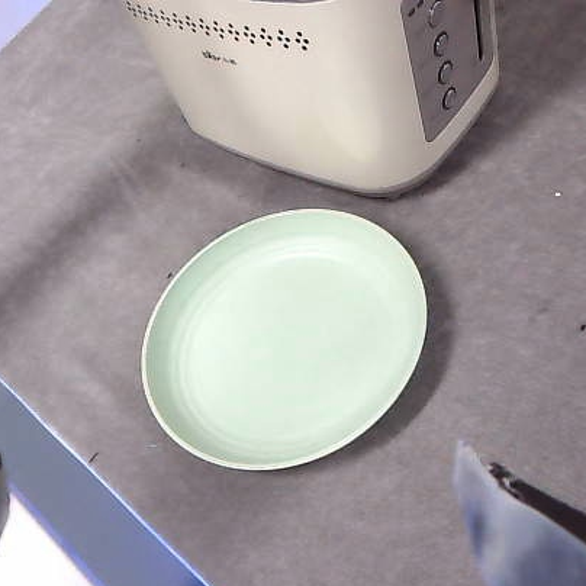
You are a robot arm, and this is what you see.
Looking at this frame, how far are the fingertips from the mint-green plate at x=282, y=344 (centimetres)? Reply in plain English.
Straight-line range from the fingertips to the mint-green plate at x=282, y=344: 32.0 cm.

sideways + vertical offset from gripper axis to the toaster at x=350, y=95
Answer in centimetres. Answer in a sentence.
Move the gripper 6.9 cm to the right and 7.0 cm up.

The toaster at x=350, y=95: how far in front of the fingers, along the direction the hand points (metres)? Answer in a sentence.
Counting only the direction the gripper points, the toaster at x=350, y=95 is ahead of the jaw tips by 0.310 m.

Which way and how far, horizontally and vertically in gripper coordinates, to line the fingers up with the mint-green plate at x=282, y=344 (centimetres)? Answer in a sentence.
Move the gripper 3.2 cm to the right and 9.0 cm down.

